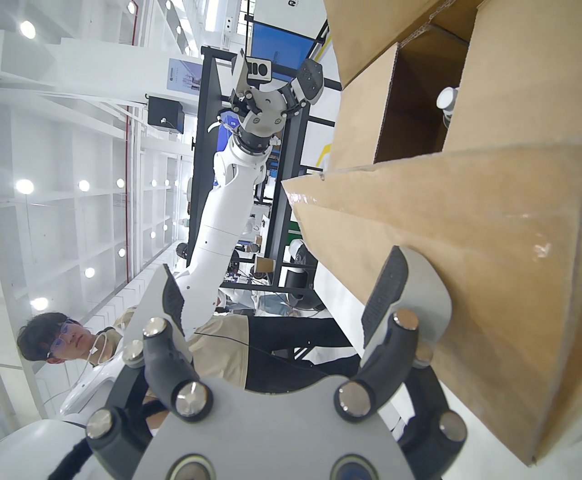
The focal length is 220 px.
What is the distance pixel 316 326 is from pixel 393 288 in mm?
1146

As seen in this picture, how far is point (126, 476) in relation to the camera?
4.9cm

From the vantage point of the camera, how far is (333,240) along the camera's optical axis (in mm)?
193

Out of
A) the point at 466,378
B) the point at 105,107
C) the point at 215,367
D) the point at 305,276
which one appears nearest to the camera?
the point at 466,378

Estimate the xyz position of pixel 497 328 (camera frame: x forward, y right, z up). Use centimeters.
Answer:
(6.5, 6.6, -2.7)

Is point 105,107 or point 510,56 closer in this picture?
point 510,56

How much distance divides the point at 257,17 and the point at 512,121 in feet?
12.809

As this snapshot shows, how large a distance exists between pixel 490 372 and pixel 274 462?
7.7cm

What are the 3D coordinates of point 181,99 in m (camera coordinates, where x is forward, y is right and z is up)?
(3.067, -1.556, 2.073)

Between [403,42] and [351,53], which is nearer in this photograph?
[403,42]

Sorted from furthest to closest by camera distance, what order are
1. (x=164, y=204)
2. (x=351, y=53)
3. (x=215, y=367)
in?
(x=164, y=204), (x=215, y=367), (x=351, y=53)

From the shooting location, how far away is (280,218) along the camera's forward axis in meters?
0.881

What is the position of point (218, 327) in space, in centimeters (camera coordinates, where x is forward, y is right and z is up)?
(99.4, -31.5, -39.4)

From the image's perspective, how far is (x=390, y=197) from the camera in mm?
101

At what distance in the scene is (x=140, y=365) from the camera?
2.87 inches

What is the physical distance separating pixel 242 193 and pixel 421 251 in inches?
15.72

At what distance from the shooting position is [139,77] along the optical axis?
277.8cm

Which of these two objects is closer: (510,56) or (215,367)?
(510,56)

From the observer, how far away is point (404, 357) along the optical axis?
0.219 feet

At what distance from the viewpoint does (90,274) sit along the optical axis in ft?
11.996

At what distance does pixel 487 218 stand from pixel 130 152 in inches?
212.27

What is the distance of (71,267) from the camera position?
10.595ft

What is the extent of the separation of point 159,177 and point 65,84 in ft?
8.400
